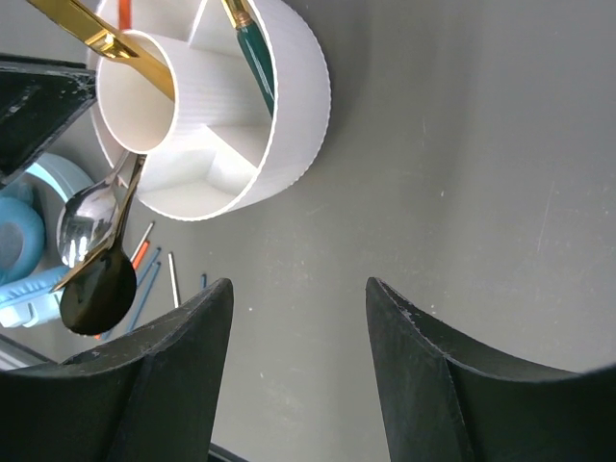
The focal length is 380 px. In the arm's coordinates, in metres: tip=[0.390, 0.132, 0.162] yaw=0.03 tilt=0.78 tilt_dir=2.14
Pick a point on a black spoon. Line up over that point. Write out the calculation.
Black spoon: at (97, 290)
Spot straight below the gripper: (392, 222)
Error right in the picture ≈ -0.125 m
Error up in the picture ≈ -0.024 m
Picture right, in the arm's axes = (cos(yaw), sin(yaw)) = (cos(0.03), sin(0.03)) = (1.000, 0.030)
Picture up, in the arm's axes = (-sin(yaw), cos(yaw)) = (-0.030, 1.000)
Move = error right × picture right + error up × picture up = -0.125 × (1.000, 0.030) + (-0.024) × (-0.030, 1.000) = (-0.124, -0.028) m
New position = tip + move = (0.390, 0.132) + (-0.124, -0.028) = (0.266, 0.104) m
Length of the move = √((-0.124)² + (-0.028)²) = 0.127 m
Lined up before moving (within 0.02 m)? 0.127 ≥ 0.02, so no
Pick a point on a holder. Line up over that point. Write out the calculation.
Holder: at (294, 96)
Spot straight below the gripper: (392, 222)
Error right in the picture ≈ -0.037 m
Error up in the picture ≈ 0.080 m
Picture right, in the arm's axes = (cos(yaw), sin(yaw)) = (cos(0.03), sin(0.03)) = (1.000, 0.030)
Picture up, in the arm's axes = (-sin(yaw), cos(yaw)) = (-0.030, 1.000)
Move = error right × picture right + error up × picture up = -0.037 × (1.000, 0.030) + 0.080 × (-0.030, 1.000) = (-0.039, 0.079) m
New position = tip + move = (0.390, 0.132) + (-0.039, 0.079) = (0.351, 0.211) m
Length of the move = √((-0.039)² + 0.079²) = 0.088 m
Lined up before moving (within 0.02 m)? 0.088 ≥ 0.02, so no
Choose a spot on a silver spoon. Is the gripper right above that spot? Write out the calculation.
Silver spoon: at (85, 219)
Spot straight below the gripper: (392, 222)
Error right in the picture ≈ -0.149 m
Error up in the picture ≈ 0.010 m
Picture right, in the arm's axes = (cos(yaw), sin(yaw)) = (cos(0.03), sin(0.03)) = (1.000, 0.030)
Picture up, in the arm's axes = (-sin(yaw), cos(yaw)) = (-0.030, 1.000)
Move = error right × picture right + error up × picture up = -0.149 × (1.000, 0.030) + 0.010 × (-0.030, 1.000) = (-0.149, 0.006) m
New position = tip + move = (0.390, 0.132) + (-0.149, 0.006) = (0.241, 0.138) m
Length of the move = √((-0.149)² + 0.006²) = 0.149 m
Lined up (within 0.02 m)? 0.149 ≥ 0.02, so no
